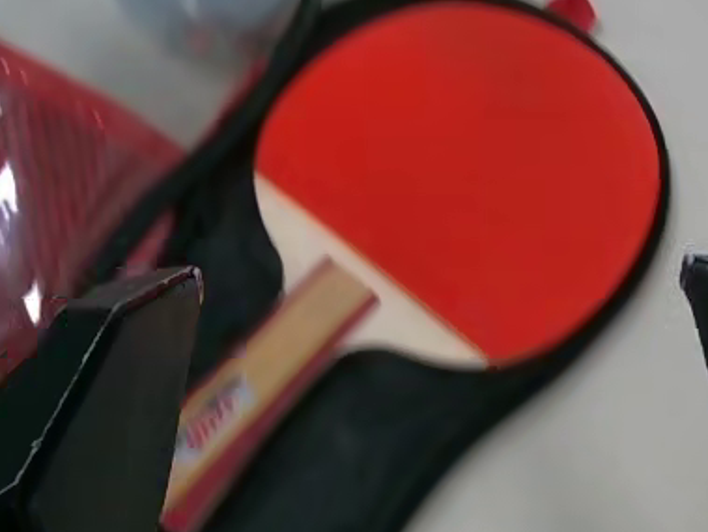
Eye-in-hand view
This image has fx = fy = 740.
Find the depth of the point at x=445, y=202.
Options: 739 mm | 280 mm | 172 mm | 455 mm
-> 280 mm
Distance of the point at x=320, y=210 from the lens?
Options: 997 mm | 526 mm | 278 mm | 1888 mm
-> 278 mm
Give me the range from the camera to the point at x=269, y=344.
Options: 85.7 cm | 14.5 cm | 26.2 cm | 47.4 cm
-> 26.2 cm
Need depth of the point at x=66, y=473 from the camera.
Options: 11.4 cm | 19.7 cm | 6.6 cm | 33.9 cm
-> 6.6 cm
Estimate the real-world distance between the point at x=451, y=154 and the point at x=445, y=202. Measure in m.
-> 0.020 m.
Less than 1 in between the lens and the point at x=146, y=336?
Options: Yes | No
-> No
